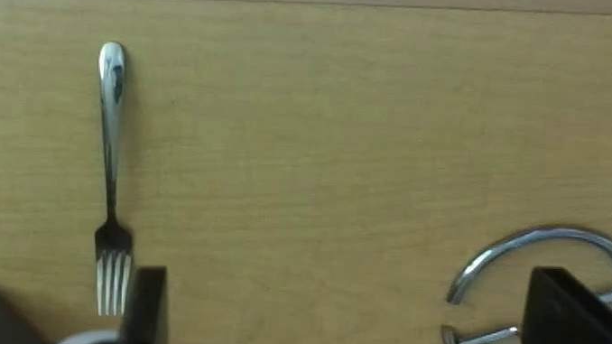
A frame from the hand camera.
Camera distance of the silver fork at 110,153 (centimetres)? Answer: About 39.3 centimetres from the camera.
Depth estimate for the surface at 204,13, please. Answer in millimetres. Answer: 376 millimetres.
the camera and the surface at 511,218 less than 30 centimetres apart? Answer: nope
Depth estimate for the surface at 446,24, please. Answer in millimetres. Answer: It's roughly 401 millimetres from the lens.
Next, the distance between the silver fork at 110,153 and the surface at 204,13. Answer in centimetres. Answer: Looks like 10.0 centimetres.
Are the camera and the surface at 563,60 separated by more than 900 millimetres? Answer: nope
